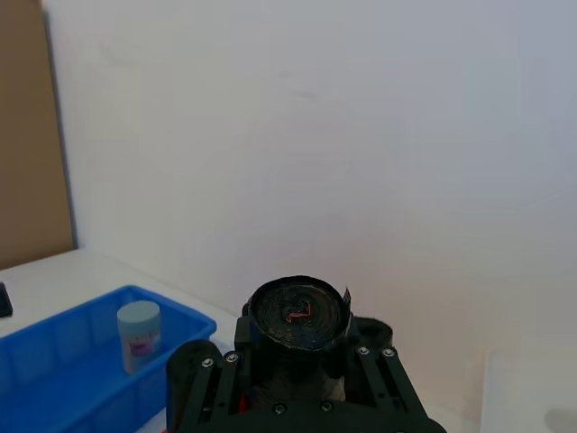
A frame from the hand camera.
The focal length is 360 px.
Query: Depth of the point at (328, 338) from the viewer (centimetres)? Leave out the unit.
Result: 13.0
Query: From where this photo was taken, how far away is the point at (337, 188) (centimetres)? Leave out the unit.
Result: 43.6
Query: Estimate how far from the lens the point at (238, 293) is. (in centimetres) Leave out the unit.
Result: 57.1
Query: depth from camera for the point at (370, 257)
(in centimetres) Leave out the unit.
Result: 43.2
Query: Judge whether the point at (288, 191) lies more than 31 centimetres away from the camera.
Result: Yes
